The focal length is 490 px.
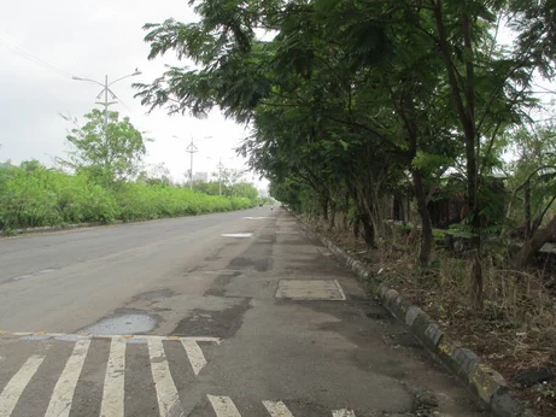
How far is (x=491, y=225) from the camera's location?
18.9ft

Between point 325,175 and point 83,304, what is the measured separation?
9.31m

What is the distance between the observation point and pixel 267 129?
29.2 ft

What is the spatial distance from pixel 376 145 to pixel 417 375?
18.7ft

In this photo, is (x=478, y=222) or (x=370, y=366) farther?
(x=478, y=222)

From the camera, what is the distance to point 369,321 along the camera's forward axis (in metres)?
6.38

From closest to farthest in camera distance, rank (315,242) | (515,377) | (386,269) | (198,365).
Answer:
(515,377)
(198,365)
(386,269)
(315,242)

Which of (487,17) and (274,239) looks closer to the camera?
(487,17)

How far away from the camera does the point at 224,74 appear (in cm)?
594

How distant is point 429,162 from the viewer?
6.10 meters

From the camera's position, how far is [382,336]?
5.66 metres

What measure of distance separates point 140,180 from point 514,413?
3876cm

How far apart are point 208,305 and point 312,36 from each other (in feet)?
13.0

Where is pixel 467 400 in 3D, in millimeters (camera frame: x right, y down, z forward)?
(1463, 1488, 3866)

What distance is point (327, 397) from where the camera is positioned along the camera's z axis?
12.5ft

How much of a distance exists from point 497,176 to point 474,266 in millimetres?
2082

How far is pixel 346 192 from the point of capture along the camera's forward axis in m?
15.4

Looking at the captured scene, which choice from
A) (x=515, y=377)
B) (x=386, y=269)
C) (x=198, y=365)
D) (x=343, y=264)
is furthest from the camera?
(x=343, y=264)

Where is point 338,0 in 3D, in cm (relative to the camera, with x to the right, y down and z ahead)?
(57, -196, 459)

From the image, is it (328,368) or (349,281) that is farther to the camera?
(349,281)

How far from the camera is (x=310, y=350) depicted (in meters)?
5.03

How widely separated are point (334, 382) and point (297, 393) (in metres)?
0.43

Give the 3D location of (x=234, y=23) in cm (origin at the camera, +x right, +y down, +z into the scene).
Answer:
(-48, -205, 536)
